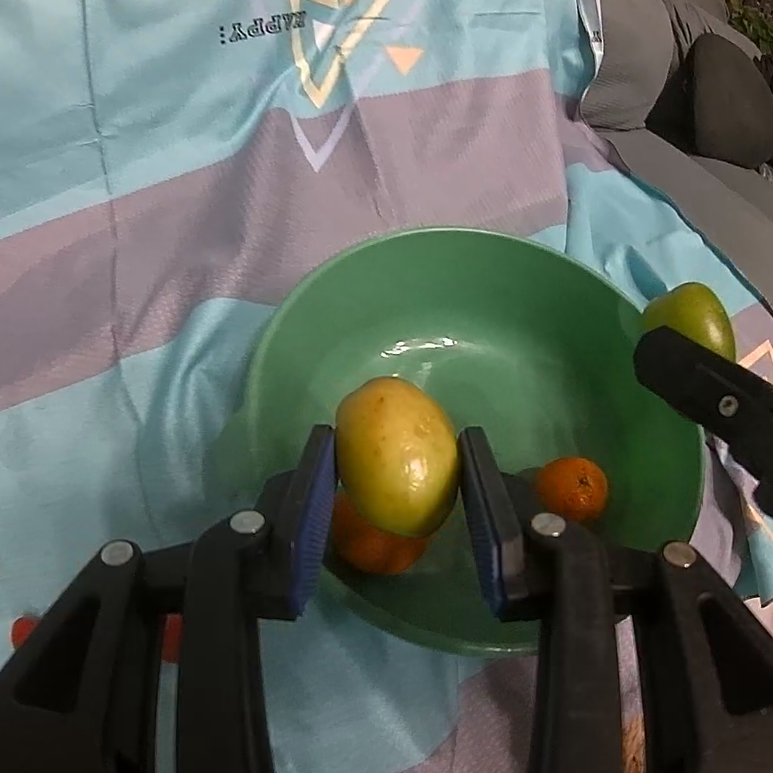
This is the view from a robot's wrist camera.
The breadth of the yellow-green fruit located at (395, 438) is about 3 centimeters.
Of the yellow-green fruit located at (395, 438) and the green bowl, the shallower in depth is the yellow-green fruit.
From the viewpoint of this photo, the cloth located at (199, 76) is 29 centimeters away.
